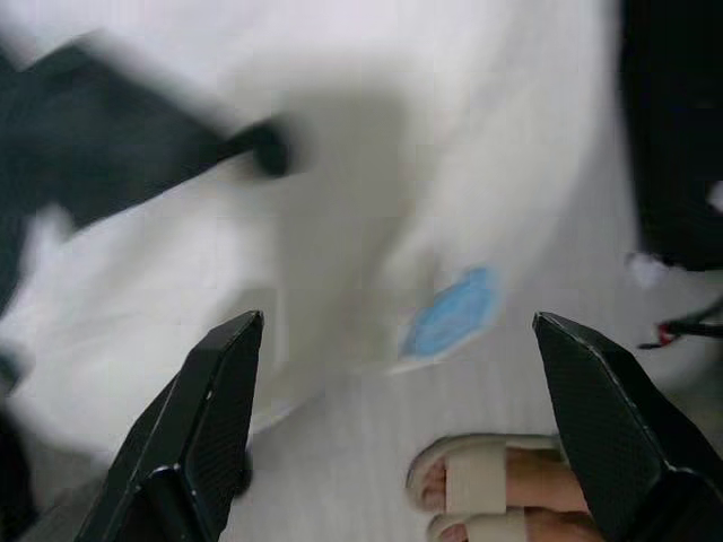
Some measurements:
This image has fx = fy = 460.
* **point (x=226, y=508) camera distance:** 7.9 centimetres
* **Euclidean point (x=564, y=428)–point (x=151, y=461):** 8.2 centimetres
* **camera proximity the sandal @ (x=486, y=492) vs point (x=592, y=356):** Point (x=592, y=356)
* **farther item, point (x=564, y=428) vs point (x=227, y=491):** Point (x=564, y=428)
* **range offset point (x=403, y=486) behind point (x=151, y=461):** 61.6 centimetres
